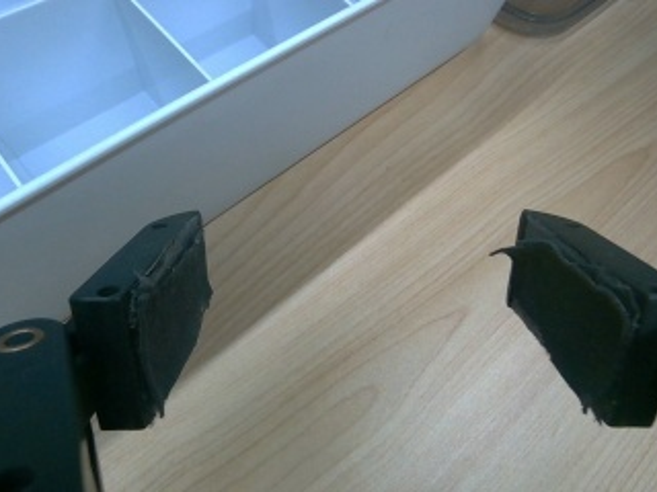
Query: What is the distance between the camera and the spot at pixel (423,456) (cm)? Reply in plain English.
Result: The spot at pixel (423,456) appears at a camera distance of 15.8 cm.
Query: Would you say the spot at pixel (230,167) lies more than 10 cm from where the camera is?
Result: Yes.
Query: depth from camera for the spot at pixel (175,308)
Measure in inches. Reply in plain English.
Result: The camera is separated from the spot at pixel (175,308) by 3.4 in.
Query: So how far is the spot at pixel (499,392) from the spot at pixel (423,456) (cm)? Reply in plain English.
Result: The real-world distance between the spot at pixel (499,392) and the spot at pixel (423,456) is approximately 3.9 cm.
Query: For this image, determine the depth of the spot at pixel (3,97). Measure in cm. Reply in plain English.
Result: Measured from the camera, the spot at pixel (3,97) is 15.6 cm away.
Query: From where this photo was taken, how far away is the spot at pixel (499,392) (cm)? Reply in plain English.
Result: Relative to the camera, the spot at pixel (499,392) sits at a depth of 17.0 cm.
